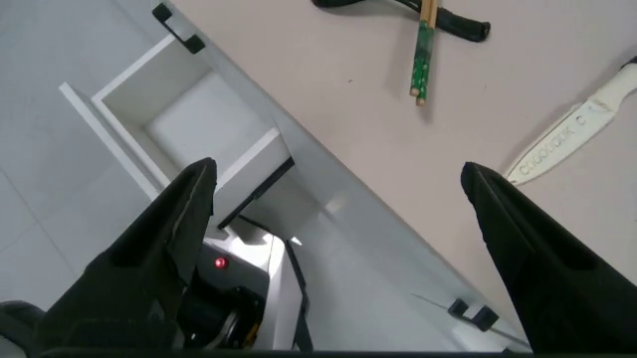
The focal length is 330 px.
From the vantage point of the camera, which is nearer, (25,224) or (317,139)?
(317,139)

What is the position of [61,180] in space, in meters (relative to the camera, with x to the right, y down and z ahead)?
(-0.939, 0.010, 1.191)

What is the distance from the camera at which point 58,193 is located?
1182 mm

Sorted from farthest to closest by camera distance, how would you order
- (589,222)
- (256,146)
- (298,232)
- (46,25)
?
(46,25) → (298,232) → (256,146) → (589,222)

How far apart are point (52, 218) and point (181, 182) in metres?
1.397

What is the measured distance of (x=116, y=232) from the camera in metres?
1.137

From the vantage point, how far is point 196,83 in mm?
789

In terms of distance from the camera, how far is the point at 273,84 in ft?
1.112

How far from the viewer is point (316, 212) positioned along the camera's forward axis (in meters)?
1.075

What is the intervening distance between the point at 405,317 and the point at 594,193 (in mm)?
825

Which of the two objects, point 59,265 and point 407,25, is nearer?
point 407,25

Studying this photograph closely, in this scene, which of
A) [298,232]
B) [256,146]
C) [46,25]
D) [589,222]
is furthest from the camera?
[46,25]

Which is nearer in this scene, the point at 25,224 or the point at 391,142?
the point at 391,142

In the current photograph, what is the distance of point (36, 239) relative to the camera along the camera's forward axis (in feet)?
3.789

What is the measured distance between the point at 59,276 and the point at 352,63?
1302 millimetres

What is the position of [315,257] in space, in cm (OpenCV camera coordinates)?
(-0.5, 25.5, 104.7)

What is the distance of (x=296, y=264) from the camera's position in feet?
2.762

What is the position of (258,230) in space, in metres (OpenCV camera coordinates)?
(-0.152, 0.137, 0.851)

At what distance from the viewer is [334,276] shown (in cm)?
103.0

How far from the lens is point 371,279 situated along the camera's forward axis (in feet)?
3.334

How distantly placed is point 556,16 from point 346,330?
0.938 meters

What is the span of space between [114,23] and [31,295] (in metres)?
1.069

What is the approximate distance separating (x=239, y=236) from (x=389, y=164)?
617 mm
